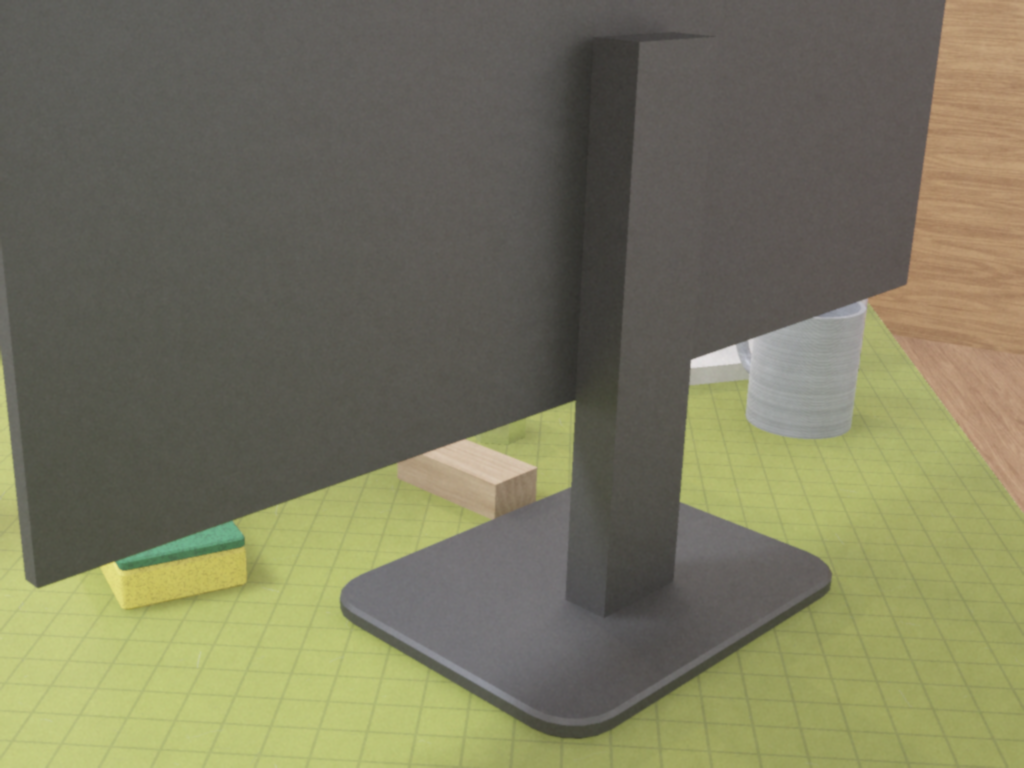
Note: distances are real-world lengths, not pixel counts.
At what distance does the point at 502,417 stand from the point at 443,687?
125 mm

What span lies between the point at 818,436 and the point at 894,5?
0.29 meters

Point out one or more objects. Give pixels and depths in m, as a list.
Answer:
- mug (805, 375): 0.871 m

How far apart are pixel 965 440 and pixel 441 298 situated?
500 millimetres

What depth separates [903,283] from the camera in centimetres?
82.8

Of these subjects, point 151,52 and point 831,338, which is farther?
point 831,338

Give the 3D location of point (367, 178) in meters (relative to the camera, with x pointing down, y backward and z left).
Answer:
(-0.077, -0.487, 0.054)

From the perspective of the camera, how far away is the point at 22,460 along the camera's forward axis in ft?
1.36

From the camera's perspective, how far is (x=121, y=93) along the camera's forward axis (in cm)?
40.6

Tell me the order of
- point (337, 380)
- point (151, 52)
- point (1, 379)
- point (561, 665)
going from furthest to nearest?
point (1, 379)
point (561, 665)
point (337, 380)
point (151, 52)

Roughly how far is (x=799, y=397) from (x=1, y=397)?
55.0cm

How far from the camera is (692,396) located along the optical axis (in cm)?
95.8

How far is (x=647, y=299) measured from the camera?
0.59 metres

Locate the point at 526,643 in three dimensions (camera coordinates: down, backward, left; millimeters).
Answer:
(120, -606, -7)

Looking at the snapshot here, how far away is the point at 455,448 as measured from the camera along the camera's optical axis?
2.598ft

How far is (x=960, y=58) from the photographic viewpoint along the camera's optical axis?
12.574 ft

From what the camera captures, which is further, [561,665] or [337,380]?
[561,665]

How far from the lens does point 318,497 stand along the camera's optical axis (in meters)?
0.77
